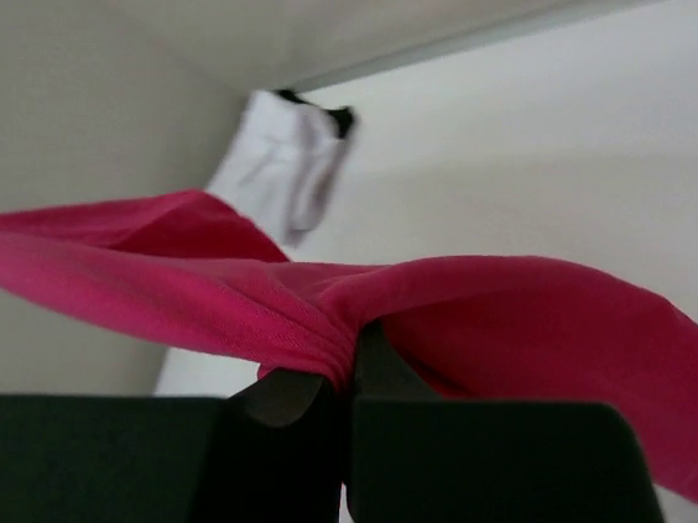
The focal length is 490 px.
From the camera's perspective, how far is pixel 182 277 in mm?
124

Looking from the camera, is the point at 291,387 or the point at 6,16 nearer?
the point at 291,387

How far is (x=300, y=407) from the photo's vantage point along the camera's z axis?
2.88 inches

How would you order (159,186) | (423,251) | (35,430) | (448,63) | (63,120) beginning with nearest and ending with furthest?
(35,430) < (423,251) < (448,63) < (63,120) < (159,186)

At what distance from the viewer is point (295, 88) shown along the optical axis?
824 mm

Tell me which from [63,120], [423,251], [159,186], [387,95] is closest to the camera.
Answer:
[423,251]

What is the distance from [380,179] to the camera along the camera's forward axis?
616 millimetres

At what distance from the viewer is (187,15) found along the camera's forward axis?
2.380ft

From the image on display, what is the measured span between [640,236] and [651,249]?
0.014m

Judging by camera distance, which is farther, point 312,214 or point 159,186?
point 159,186

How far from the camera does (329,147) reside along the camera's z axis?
2.156ft

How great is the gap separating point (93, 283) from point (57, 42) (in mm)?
773

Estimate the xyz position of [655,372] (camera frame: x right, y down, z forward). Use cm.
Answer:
(12.1, 4.4, 18.6)

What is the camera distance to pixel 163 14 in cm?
73.9

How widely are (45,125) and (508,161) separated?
25.71 inches

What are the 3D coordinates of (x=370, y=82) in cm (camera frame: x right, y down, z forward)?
(3.1, -25.9, 69.4)

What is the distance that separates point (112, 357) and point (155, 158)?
336mm

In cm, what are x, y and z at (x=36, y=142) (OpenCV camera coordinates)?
(-44.9, -17.1, 71.2)

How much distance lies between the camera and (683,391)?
192mm

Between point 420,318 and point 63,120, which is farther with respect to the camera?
point 63,120

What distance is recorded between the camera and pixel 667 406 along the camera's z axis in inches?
7.58

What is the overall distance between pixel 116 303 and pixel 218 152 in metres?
0.849

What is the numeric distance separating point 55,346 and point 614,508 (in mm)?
855
